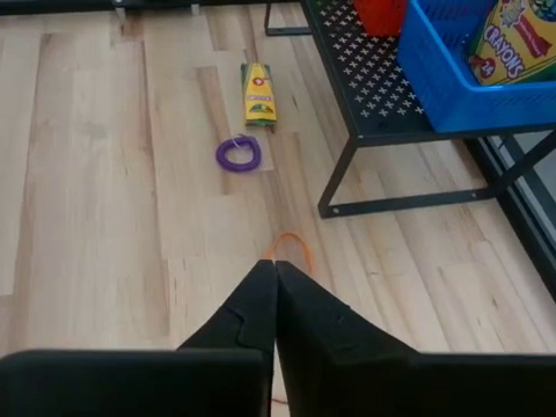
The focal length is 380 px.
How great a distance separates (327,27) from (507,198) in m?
0.282

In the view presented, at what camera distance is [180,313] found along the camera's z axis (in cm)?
33.9

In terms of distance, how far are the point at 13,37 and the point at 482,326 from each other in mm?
661

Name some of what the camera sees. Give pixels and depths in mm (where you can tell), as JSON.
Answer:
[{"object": "orange band", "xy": [290, 246]}, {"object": "purple band", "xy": [238, 155]}, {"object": "yellow crayon box", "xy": [258, 95], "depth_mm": 465}]

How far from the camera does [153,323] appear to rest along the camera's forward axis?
0.331 meters

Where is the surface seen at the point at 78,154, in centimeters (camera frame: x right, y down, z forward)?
(-22.5, -6.1, 40.3)

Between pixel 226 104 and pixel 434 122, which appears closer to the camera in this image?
pixel 434 122

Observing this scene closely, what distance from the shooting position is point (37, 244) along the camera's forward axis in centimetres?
34.7

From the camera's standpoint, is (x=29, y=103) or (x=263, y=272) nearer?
(x=263, y=272)

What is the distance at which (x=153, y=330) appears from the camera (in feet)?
1.076

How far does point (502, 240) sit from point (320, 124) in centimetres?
24.4

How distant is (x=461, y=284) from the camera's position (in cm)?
40.0

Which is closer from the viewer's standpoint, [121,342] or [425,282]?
[121,342]

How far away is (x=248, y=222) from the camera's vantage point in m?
0.396

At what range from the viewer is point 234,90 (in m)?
0.485

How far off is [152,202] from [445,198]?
13.05 inches

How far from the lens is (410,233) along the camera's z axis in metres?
0.421

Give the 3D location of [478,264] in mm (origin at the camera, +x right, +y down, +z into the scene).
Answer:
(211, 60, 415)
